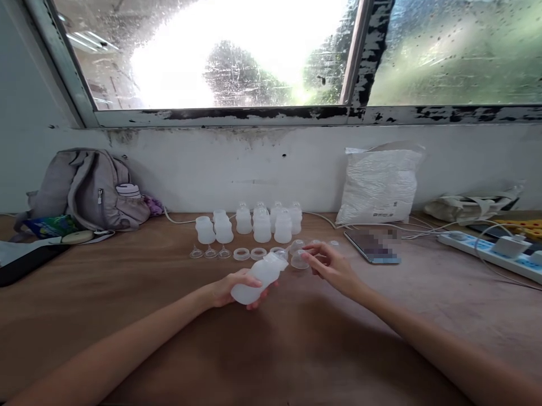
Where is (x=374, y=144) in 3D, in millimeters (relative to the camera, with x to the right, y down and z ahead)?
(341, -256, 631)

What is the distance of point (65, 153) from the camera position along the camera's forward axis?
0.54 metres

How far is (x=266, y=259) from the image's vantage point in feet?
0.99

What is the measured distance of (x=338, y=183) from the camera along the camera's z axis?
2.243 ft

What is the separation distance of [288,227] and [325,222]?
0.700 feet

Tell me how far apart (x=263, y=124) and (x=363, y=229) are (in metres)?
0.58

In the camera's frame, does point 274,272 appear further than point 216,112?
No

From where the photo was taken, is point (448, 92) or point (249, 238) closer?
point (249, 238)

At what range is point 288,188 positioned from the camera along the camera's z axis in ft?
2.26

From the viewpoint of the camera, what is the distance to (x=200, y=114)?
589 millimetres

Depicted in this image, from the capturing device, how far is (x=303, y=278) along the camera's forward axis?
404 millimetres

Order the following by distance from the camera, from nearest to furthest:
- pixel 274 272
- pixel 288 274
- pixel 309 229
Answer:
pixel 274 272 < pixel 288 274 < pixel 309 229

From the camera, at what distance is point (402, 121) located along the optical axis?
2.243ft

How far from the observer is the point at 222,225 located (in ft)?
1.68

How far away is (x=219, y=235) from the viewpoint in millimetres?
515

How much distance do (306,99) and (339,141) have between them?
5501 millimetres

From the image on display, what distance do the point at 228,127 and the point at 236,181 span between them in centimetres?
23.7

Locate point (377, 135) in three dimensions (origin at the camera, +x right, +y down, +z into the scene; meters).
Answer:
(0.348, -0.292, 0.625)

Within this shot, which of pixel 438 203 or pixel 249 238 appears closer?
pixel 249 238

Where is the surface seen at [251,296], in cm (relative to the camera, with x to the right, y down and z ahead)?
(-3.3, 20.4, 29.0)

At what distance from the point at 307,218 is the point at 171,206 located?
1.866ft

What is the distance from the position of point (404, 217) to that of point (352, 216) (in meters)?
0.17

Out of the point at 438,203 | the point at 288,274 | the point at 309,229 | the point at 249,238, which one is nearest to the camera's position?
the point at 288,274
